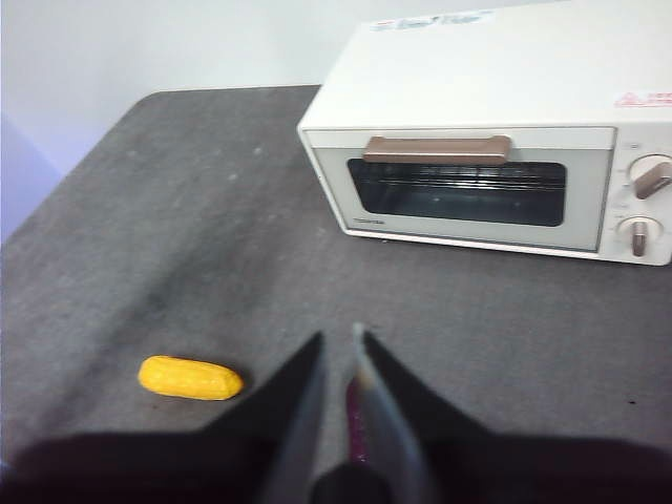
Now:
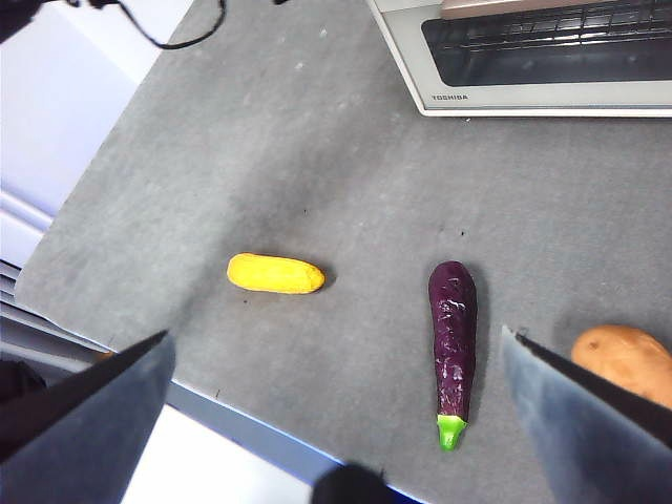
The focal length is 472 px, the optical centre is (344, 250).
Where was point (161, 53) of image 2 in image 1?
[93, 148]
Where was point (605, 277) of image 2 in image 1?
[501, 392]
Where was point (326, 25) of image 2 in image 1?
[260, 144]
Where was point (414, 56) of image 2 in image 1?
[340, 184]
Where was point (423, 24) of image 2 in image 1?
[348, 161]
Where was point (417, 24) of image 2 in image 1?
[342, 161]
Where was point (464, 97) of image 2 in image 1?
[381, 222]
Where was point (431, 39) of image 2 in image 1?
[353, 172]
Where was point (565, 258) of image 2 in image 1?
[468, 373]
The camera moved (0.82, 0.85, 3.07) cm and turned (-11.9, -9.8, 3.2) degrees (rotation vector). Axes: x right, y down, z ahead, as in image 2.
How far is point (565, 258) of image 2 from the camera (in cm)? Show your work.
Same point in image 1: (468, 373)
Lens distortion: small
Without the rotation = (468, 373) rotated by (11.9, 9.8, -3.2) degrees = (558, 267)
Shift in y = 267 − 258 = 9 px, too small to triangulate
Depth by eye ≈ 44.2 cm
